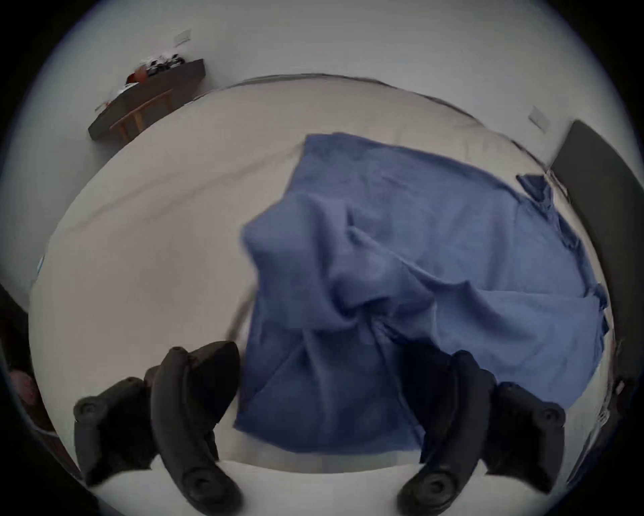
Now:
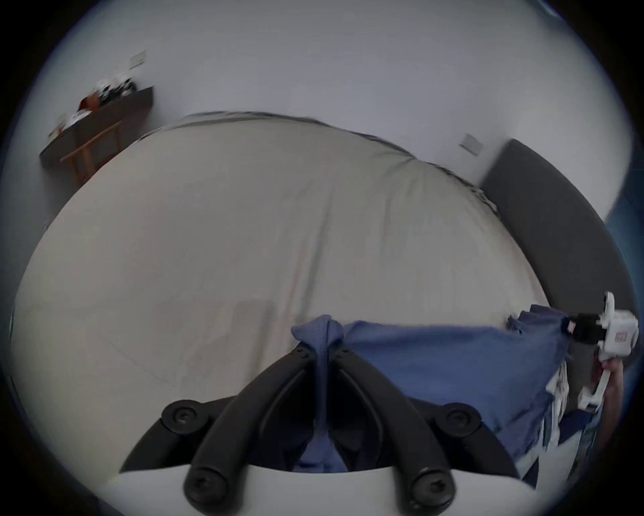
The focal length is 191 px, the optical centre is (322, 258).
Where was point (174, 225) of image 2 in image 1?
[221, 140]
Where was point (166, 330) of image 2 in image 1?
[174, 239]
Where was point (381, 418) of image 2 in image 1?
on the gripper
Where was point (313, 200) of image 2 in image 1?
[390, 126]
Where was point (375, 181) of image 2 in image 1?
[453, 129]
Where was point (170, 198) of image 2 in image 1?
[220, 124]
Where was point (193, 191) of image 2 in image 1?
[246, 117]
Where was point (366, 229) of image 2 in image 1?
[457, 160]
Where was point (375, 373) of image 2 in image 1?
on the gripper
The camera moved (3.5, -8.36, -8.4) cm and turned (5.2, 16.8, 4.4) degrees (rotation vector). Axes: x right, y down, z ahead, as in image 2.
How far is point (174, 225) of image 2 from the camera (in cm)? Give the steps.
In image 1: (221, 140)
Lens distortion: too large to triangulate
Depth by eye ≈ 26.5 cm
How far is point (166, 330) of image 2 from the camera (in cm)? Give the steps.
In image 1: (174, 239)
Lens distortion: too large to triangulate
Depth by eye ≈ 17.2 cm
